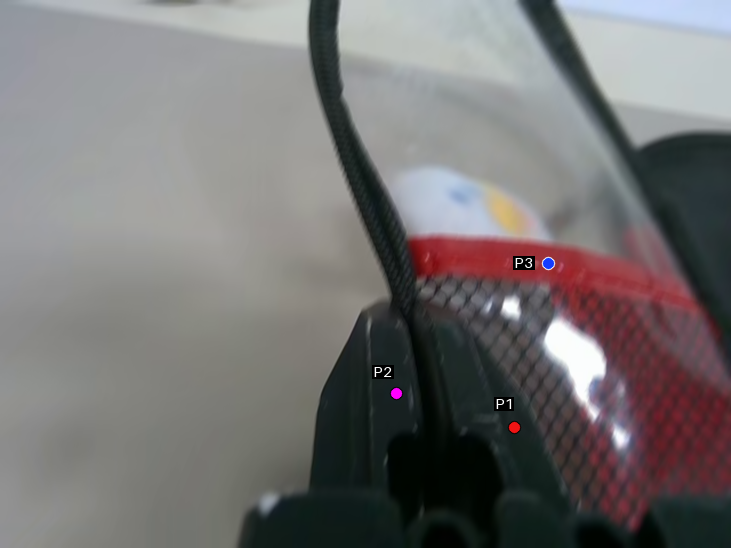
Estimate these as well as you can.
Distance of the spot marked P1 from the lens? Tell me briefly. 63mm or so.
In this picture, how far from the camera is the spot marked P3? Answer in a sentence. I'd estimate 113mm.
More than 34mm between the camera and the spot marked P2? Yes.
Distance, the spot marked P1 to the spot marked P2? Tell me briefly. About 17mm, straight-line.
